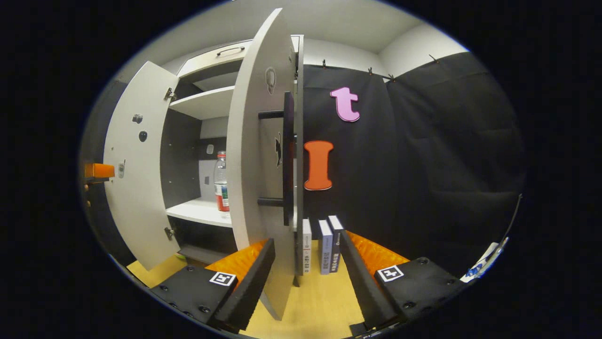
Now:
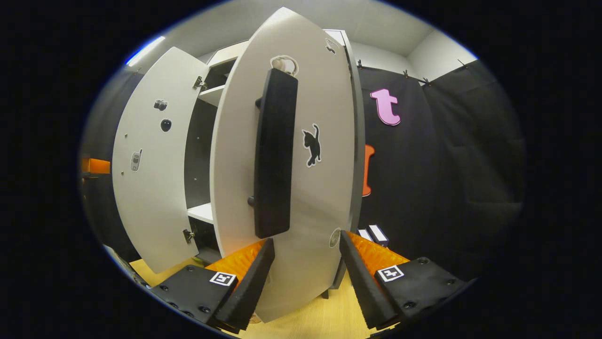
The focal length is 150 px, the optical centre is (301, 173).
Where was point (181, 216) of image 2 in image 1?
[161, 216]
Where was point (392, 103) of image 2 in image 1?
[352, 101]
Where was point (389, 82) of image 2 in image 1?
[351, 80]
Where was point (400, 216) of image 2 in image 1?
[363, 207]
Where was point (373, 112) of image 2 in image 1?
[332, 110]
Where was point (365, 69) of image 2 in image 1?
[328, 69]
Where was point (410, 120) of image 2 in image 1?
[370, 116]
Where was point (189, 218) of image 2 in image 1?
[168, 217]
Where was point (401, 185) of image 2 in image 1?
[361, 177]
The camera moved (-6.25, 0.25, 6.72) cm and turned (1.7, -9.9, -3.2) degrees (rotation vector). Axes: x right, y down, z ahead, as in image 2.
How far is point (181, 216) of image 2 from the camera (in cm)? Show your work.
Same point in image 1: (161, 216)
Lens distortion: too large to triangulate
Estimated depth ≈ 33.5 cm
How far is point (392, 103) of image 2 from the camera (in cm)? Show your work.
Same point in image 1: (352, 101)
Lens distortion: too large to triangulate
Estimated depth ≈ 70.6 cm
